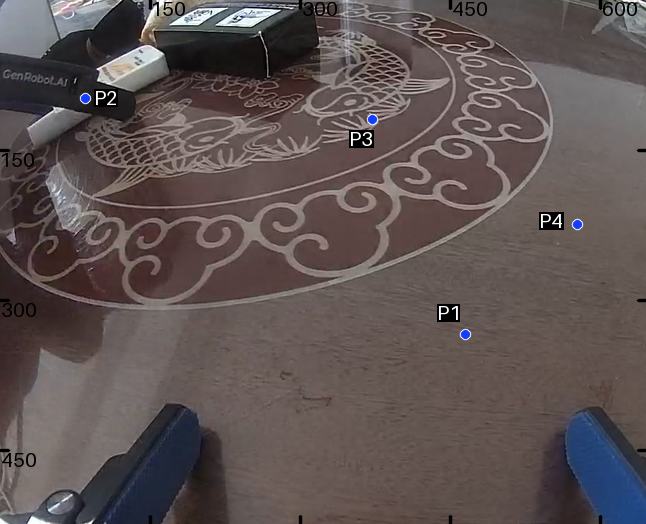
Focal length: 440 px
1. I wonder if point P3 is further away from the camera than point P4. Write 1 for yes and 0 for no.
1
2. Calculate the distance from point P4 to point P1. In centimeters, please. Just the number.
7.4
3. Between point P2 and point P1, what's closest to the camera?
point P1
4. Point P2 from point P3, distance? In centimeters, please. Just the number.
15.5
